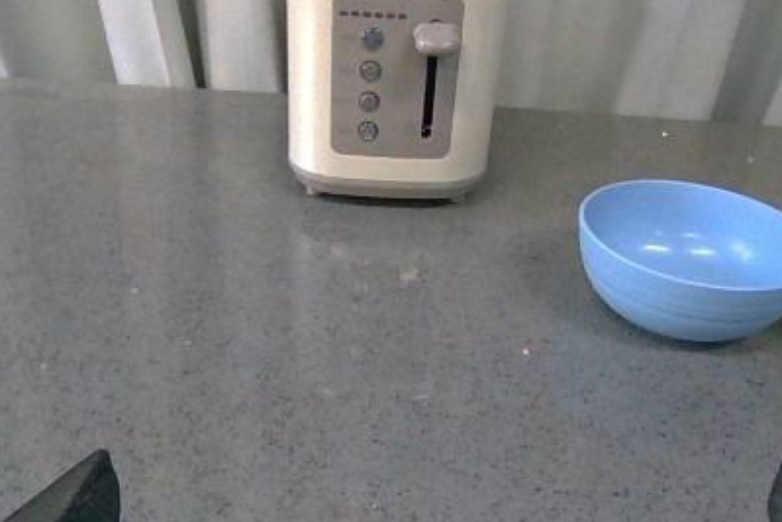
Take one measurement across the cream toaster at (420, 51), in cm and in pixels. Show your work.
True span ≈ 14.2 cm
Edges: (289, 46), (498, 54)
Span in pixels = √((498 − 289)² + (54 − 46)²) = 209 px
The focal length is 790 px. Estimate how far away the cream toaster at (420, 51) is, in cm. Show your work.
Depth = focal length × true span ÷ span in pixels = 790 × 14.2 ÷ 209 = 53.7 cm
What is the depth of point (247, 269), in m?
0.504
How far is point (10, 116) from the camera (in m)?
0.736
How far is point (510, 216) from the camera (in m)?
0.578
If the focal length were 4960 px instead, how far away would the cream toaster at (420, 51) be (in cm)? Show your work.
Depth = focal length × true span ÷ span in pixels = 4960 × 14.2 ÷ 209 = 337.0 cm
